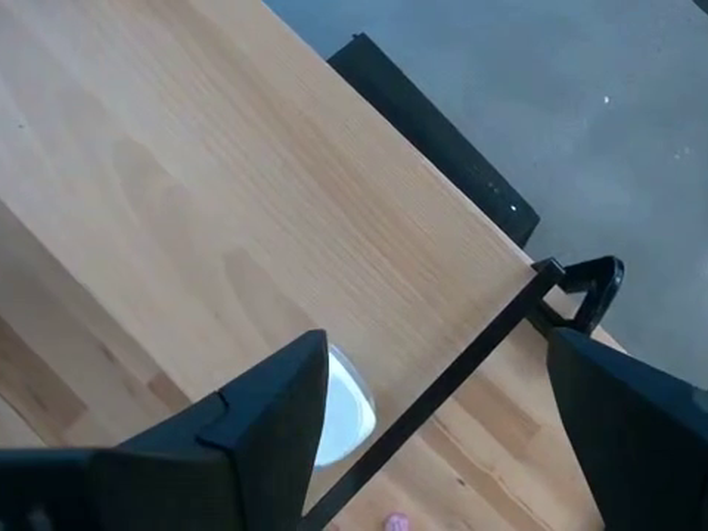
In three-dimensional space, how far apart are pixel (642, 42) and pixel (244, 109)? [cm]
151.2 cm
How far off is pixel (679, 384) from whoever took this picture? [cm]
7.1 cm
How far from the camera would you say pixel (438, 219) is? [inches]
11.4 in
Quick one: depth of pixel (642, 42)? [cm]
134.3 cm
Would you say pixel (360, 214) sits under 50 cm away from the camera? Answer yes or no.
yes
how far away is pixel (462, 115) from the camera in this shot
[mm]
1319 mm
